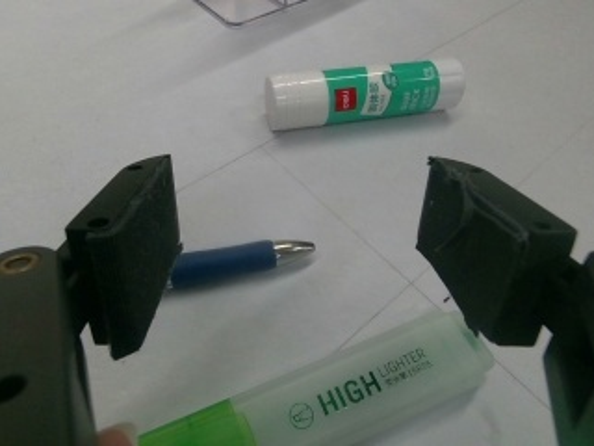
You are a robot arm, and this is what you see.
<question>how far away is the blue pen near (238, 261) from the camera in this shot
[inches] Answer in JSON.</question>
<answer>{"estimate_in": 5.8}</answer>
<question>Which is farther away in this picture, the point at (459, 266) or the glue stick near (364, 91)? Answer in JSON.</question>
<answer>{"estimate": "glue stick near (364, 91)"}</answer>
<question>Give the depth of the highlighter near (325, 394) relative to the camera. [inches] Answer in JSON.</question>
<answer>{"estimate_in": 4.6}</answer>
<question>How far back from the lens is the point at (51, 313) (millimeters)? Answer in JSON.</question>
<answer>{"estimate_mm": 61}</answer>
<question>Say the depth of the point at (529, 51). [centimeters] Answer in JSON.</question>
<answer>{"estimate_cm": 25.8}</answer>
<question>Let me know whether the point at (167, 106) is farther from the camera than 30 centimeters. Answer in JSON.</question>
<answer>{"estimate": false}</answer>
